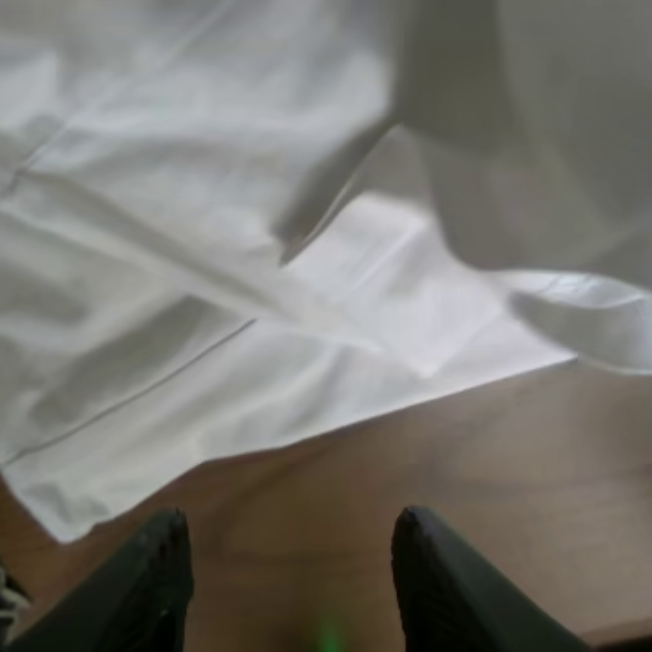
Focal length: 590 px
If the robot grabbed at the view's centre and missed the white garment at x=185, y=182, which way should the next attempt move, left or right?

Left.

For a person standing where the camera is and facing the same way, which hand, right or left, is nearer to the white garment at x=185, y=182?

Left.

